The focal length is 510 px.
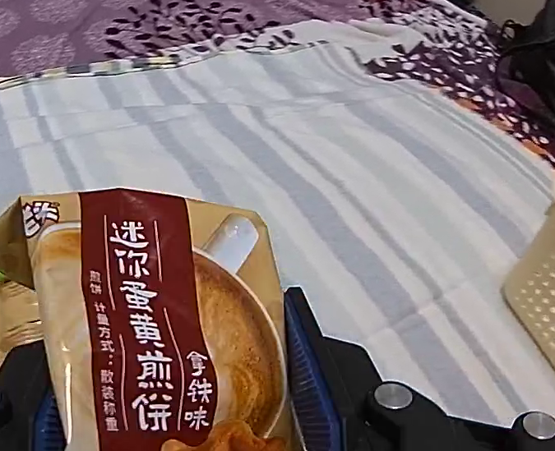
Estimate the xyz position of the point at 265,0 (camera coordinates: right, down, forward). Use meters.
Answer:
(-0.012, -0.409, 0.862)

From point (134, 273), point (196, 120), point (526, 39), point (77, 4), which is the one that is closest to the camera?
point (134, 273)

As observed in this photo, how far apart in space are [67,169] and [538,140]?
77.2 centimetres

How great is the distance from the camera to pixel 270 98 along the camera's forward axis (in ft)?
2.064

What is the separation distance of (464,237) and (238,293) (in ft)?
1.194

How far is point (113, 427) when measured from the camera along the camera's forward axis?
7.9 centimetres

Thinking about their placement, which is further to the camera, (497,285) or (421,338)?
(497,285)

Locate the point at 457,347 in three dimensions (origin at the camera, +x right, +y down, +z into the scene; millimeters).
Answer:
(134, 90, 349)

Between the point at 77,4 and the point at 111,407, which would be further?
the point at 77,4

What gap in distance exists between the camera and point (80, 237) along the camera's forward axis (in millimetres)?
98

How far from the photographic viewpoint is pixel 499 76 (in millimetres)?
920

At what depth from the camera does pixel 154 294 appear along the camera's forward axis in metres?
0.098

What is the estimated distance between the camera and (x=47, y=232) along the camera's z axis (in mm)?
96

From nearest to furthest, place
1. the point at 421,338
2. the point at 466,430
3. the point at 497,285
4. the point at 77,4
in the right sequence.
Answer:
the point at 466,430 < the point at 421,338 < the point at 497,285 < the point at 77,4

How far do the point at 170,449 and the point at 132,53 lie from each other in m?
0.663

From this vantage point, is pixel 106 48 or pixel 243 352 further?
pixel 106 48

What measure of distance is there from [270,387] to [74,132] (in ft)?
1.476

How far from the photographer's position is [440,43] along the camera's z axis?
95.0cm

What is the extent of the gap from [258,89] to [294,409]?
586 mm

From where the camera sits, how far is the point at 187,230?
4.49 inches

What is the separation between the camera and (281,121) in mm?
518

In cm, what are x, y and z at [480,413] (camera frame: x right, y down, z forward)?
(14.4, 13.0, 31.5)

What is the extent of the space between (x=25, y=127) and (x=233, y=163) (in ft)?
0.746
